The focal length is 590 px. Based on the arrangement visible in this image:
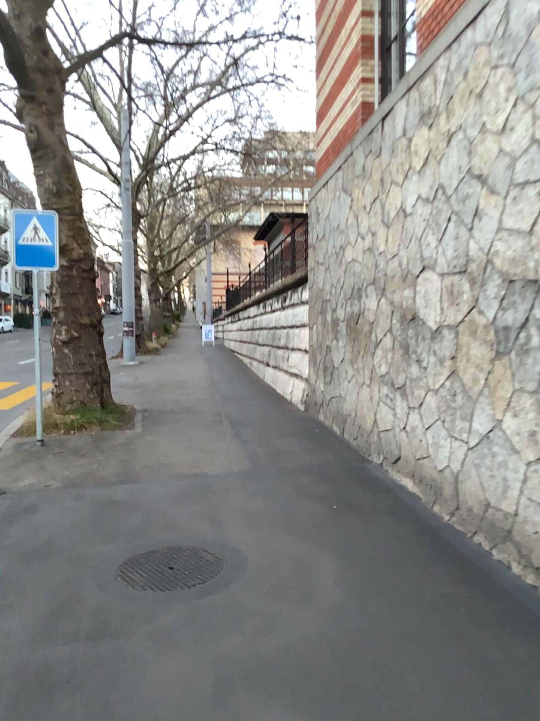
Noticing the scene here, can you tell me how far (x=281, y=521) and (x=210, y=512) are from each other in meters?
0.61

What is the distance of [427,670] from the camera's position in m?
2.62

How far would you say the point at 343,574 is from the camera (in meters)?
3.60

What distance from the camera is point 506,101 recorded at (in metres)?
3.60

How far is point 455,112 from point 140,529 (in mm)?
3848

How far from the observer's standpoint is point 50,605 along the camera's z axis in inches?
130

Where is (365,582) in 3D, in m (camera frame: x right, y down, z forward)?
(0.57, 1.34, 3.47)

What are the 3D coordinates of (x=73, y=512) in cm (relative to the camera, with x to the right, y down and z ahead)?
(-157, 129, 478)

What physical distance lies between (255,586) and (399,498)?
191 centimetres

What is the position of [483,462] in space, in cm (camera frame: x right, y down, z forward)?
(145, 74, 400)

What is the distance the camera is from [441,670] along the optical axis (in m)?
2.61

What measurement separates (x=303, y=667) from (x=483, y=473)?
6.38 ft

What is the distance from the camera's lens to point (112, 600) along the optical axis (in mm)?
3355

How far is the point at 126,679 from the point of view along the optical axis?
2.62 meters

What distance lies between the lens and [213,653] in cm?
280

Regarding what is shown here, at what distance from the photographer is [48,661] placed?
2771mm
